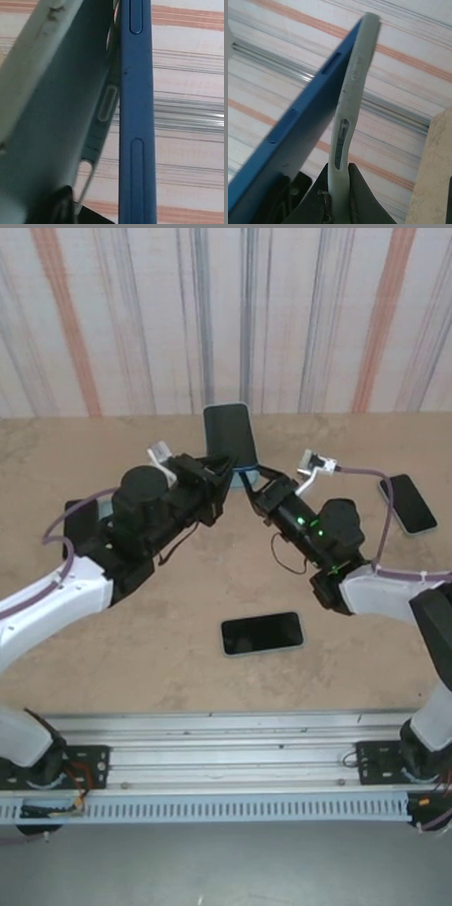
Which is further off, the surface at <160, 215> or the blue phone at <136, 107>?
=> The surface at <160, 215>
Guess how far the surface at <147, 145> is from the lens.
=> 2.8 inches
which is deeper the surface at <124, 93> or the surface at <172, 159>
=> The surface at <172, 159>
